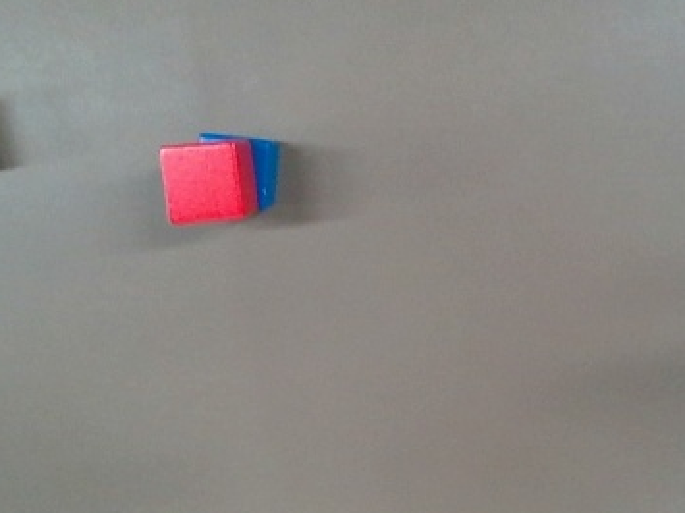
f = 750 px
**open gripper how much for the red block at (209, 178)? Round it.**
2 inches

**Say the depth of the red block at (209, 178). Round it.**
19 inches

